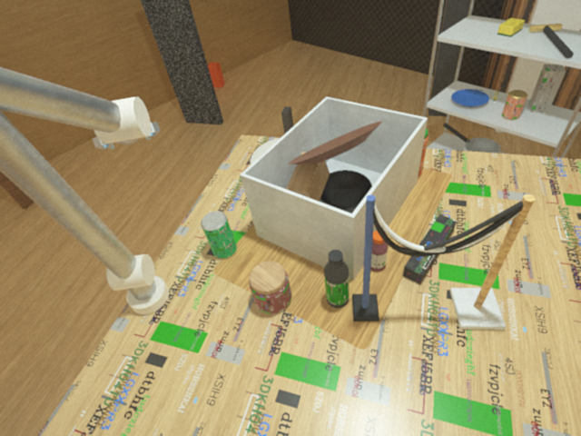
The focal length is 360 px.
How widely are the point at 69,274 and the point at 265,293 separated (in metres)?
1.91

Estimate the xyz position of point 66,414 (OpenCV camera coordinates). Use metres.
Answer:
(-0.455, 0.400, 0.733)

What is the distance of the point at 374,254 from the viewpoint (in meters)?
0.83

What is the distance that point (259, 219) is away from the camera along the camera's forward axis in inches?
37.05

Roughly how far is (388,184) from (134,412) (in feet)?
2.37

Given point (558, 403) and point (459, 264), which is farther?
point (459, 264)

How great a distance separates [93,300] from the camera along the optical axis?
2020 millimetres

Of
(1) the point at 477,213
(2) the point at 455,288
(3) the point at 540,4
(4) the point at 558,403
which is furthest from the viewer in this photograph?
(3) the point at 540,4

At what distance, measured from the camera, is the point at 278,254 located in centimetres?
95.4

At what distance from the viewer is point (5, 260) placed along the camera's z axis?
7.641 ft

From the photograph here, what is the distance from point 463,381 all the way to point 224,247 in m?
0.60

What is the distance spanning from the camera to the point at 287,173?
101.2 centimetres

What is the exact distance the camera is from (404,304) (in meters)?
0.81

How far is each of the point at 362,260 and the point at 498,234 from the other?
0.36 meters

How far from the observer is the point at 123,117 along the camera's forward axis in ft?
2.07

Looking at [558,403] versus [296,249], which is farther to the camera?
[296,249]

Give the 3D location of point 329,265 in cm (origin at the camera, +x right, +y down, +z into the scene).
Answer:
(8.1, 9.8, 73.7)
